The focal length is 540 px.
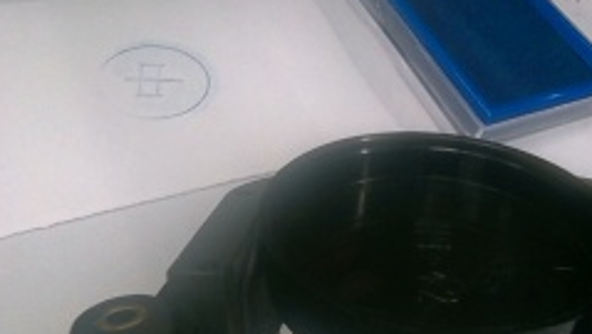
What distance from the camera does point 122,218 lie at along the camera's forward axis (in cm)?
17.4

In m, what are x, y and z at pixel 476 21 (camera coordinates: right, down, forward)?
(0.082, -0.066, 0.239)

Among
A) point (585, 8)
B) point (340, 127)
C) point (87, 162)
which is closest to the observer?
point (87, 162)

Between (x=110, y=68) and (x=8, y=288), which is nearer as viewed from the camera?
(x=8, y=288)

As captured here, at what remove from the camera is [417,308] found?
98 millimetres

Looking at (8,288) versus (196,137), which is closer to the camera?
(8,288)

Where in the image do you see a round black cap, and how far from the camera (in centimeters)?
(442,261), 11.0 centimeters

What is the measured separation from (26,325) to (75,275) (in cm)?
1.7

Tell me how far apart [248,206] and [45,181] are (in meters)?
0.110

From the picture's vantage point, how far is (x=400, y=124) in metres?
0.212

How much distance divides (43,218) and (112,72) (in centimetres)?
6.5

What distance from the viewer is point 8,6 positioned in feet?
0.748

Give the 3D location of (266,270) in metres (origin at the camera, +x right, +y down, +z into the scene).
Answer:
(-0.004, 0.016, 0.086)

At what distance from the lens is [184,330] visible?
7.3 centimetres

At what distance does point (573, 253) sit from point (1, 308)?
14.3cm

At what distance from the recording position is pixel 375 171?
12.3 centimetres

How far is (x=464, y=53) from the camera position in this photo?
0.223m

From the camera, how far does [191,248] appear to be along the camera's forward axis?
8.0cm
